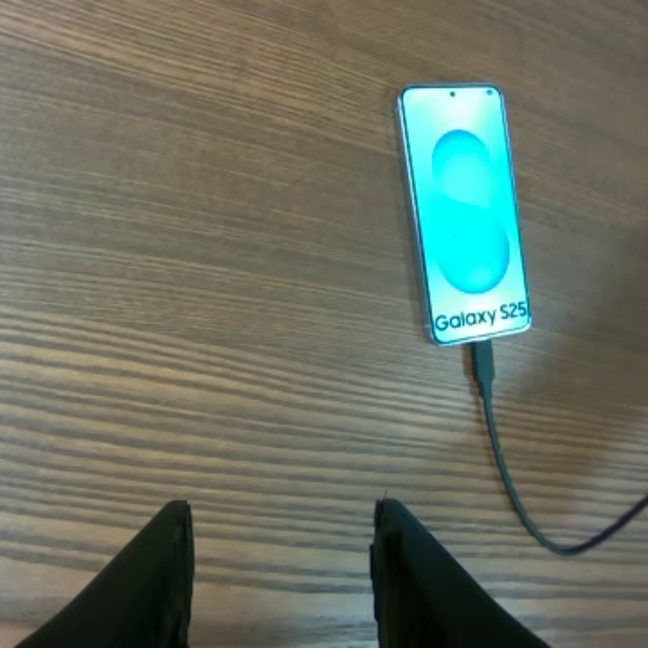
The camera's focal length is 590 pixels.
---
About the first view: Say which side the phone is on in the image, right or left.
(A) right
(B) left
A
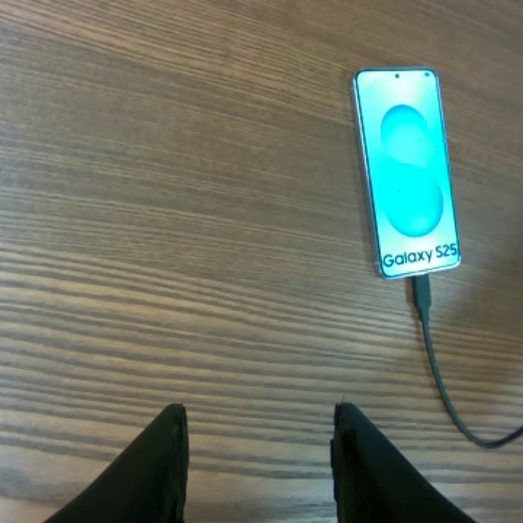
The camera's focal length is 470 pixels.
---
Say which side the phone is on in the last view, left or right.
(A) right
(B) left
A
